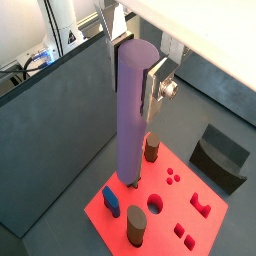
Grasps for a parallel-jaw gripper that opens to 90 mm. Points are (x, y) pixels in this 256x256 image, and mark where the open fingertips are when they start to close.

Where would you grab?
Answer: [[105, 212], [118, 194]]

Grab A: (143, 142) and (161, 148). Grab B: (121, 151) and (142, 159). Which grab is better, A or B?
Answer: A

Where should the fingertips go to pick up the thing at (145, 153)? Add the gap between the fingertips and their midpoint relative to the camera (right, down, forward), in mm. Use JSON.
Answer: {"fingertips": [[141, 146], [162, 153]], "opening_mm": 54, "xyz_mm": [67, 39, 393]}

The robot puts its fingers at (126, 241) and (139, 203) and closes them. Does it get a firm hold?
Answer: Yes

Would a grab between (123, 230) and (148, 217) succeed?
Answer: Yes

